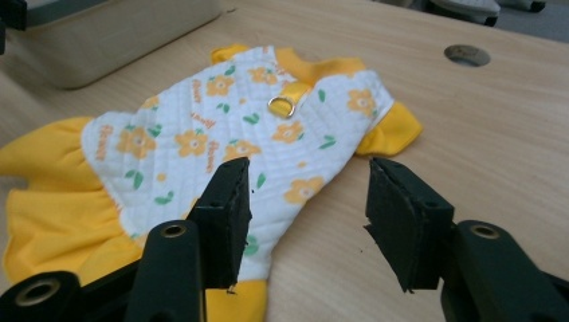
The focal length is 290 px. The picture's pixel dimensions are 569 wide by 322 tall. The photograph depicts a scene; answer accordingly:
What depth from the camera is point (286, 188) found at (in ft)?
0.659

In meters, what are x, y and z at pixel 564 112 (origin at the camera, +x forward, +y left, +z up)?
(0.269, -0.259, 0.045)

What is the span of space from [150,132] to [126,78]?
0.135m

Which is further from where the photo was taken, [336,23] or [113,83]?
[336,23]

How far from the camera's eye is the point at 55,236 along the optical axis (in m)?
0.198

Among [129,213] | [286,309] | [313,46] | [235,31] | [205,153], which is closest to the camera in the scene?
[286,309]

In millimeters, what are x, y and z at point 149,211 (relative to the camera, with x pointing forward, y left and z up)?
(206, 95, -36)

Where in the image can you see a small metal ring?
(281, 105)

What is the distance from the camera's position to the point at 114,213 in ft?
0.689

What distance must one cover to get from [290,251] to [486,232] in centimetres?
14.2

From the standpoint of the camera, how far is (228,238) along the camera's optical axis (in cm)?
7.3

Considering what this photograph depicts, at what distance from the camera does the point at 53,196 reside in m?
0.211

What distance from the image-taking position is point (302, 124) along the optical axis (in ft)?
0.814

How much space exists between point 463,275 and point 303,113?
20.7 centimetres

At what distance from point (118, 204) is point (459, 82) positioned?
0.340m

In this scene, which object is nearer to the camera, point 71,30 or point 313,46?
point 71,30

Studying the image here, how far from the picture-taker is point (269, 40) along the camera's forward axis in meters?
0.380

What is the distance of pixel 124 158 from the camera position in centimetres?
22.8
